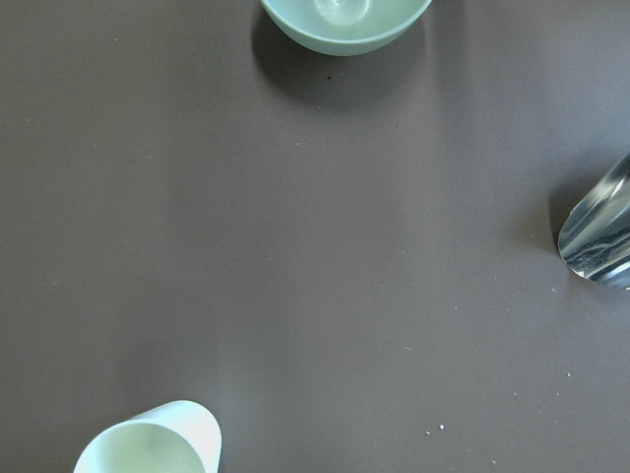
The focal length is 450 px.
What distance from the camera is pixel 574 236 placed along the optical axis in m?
0.334

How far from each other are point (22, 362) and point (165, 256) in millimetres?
128

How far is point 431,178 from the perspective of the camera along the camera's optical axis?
34.8 cm

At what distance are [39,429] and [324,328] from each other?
0.217m

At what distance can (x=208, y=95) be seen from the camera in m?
0.351

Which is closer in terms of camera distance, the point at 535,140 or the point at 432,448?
the point at 432,448

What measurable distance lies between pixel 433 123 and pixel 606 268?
0.166 m

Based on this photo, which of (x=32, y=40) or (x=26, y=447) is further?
(x=32, y=40)

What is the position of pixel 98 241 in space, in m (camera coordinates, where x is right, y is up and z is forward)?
(-0.162, -0.005, 0.339)

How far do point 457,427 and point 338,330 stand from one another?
0.111 metres

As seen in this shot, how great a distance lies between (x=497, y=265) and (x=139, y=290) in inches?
10.54

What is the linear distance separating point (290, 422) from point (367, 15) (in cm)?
31.1

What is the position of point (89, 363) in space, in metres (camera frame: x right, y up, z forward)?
(-0.165, -0.093, 0.331)

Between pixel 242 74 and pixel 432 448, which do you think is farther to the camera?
pixel 242 74

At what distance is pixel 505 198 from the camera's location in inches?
13.66

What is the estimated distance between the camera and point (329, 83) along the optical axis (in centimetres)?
35.4

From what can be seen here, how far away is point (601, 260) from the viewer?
0.333 meters

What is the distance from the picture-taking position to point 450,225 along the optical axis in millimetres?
344

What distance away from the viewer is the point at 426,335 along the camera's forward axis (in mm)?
336

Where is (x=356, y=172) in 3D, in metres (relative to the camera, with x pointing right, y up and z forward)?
(0.031, 0.047, 0.347)

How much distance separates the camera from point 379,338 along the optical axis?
0.336 meters
